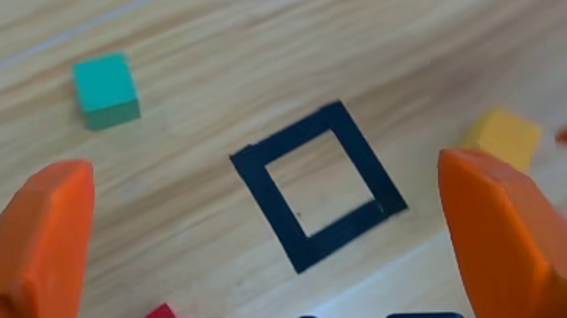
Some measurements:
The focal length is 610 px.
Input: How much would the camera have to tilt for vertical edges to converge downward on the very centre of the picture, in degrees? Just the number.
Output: 19
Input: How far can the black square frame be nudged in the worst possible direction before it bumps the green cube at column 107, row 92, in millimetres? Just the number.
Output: 75
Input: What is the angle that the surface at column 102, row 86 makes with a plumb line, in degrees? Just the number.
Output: 90
